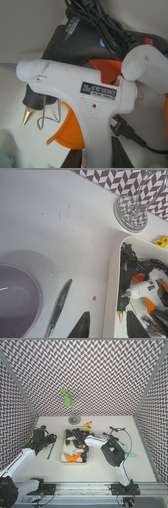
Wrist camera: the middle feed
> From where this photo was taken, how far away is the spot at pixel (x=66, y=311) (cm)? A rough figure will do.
22 cm.
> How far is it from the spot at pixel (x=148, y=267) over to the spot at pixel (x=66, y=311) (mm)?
244 mm.
